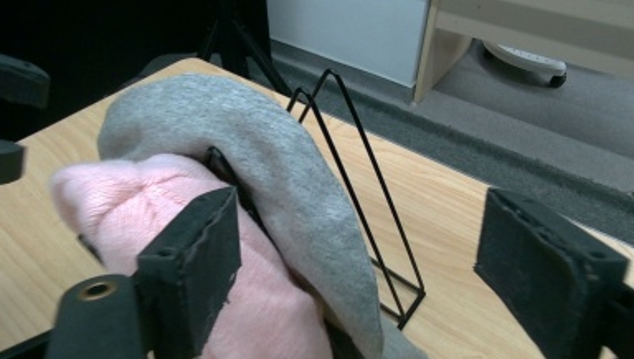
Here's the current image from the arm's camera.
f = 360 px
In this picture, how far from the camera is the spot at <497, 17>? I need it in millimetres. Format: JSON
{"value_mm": 1126}
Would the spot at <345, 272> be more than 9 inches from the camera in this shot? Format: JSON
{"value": false}
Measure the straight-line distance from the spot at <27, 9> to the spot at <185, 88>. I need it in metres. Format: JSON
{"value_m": 1.287}
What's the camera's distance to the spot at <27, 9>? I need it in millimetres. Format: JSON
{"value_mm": 1086}
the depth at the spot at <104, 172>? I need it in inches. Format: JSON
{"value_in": 5.2}
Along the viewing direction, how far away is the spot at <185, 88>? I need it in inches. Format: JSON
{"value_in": 6.9}
